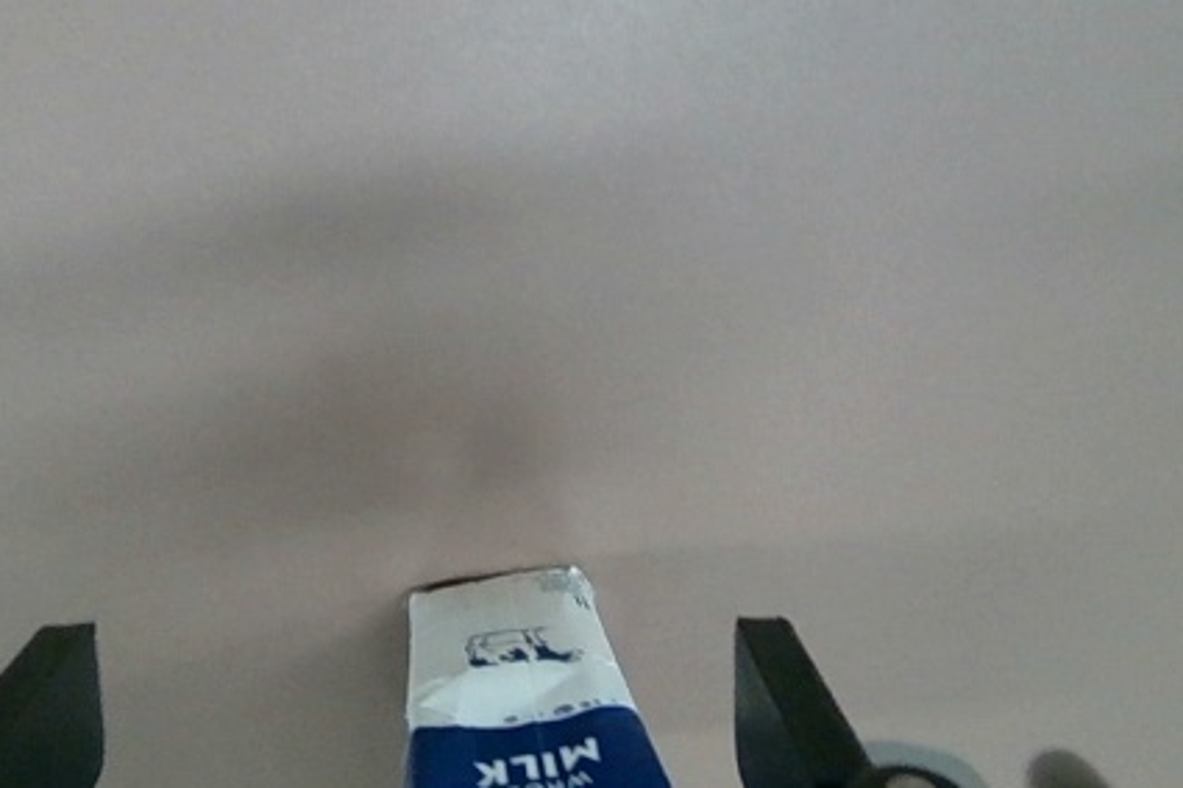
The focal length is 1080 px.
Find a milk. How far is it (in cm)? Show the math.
Pixel: (538, 772)
Opposite edges: (407, 737), (649, 737)
Apparent span = 649 − 407 = 242 px
Actual span ≈ 7.1 cm
Distance from the camera = focal length × actual span / apparent span = 1080 × 7.1 / 242 = 31.7 cm
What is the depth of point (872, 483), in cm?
43.0
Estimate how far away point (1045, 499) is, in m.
0.431
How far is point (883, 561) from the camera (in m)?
0.434
